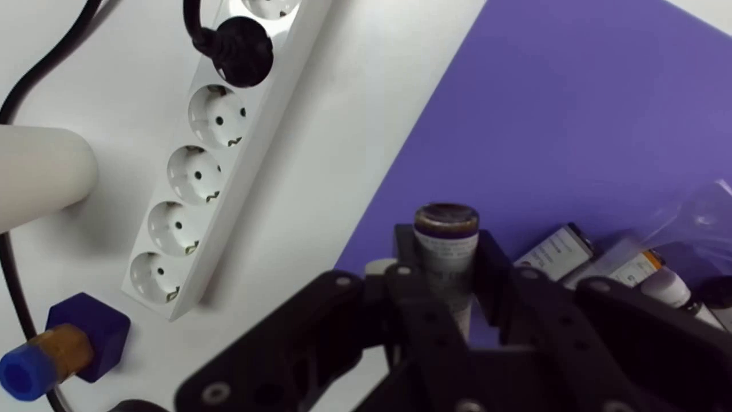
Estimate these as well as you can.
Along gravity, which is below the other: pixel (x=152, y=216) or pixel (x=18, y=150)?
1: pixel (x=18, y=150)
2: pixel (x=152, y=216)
2
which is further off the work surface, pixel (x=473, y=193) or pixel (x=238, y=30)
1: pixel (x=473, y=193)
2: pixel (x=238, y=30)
2
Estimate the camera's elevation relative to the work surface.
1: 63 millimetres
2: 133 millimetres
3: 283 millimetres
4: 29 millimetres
3
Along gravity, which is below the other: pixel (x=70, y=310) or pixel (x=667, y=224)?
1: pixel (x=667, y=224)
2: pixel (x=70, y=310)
2
